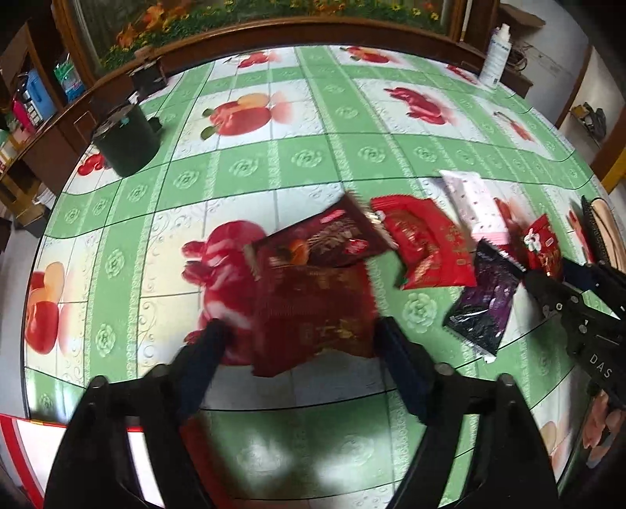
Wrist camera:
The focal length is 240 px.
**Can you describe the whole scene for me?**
A gripper with two black fingers is over a table covered in a green and white checked cloth printed with fruit. Several shiny wrapped packets in red, purple and pink lie on the cloth, and a dark cup-like container stands toward the left. Another black gripper reaches in from the right, and there is cluttered furniture around the far edges.

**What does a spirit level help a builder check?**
It helps a builder check whether a surface is perfectly horizontal or vertical.

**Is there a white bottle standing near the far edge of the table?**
Yes, a white bottle stands near the far right edge of the table.

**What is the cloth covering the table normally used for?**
It is normally used to protect a table's surface from spills and scratches and to decorate it.

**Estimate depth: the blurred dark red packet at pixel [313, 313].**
Its depth is about 0.104 m.

